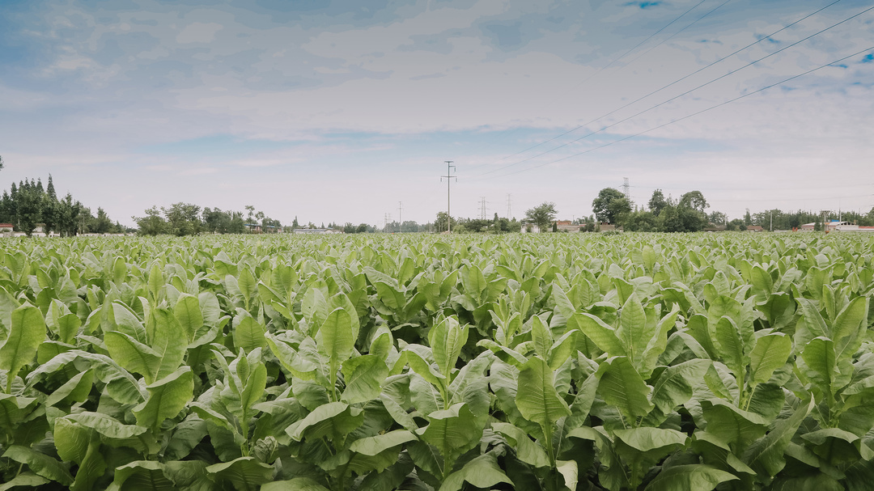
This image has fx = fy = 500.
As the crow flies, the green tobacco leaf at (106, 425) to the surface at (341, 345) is 0.91 meters.
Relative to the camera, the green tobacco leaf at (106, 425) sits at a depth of 1.91 meters.
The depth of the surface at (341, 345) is 2.07 meters.
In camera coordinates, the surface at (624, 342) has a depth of 2.21 meters.
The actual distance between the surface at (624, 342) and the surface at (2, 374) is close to 2.79 meters.
